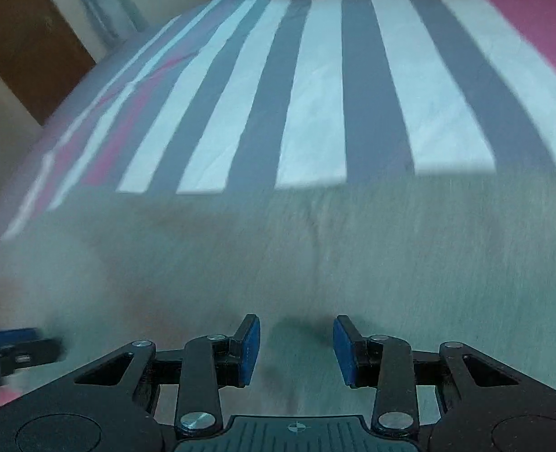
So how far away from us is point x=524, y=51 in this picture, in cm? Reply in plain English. About 22.8 cm.
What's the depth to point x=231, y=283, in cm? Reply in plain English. 21.0 cm.
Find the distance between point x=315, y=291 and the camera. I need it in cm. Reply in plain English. 18.6 cm or so.
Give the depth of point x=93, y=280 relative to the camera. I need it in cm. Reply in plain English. That's 27.2 cm.
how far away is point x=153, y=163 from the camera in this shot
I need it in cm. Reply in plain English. It's 36.1 cm away.
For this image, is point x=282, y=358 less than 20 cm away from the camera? Yes.
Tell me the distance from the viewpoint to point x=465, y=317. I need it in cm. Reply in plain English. Its depth is about 14.1 cm.
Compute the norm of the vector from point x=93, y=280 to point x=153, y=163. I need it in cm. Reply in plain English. Straight line: 15.1 cm.
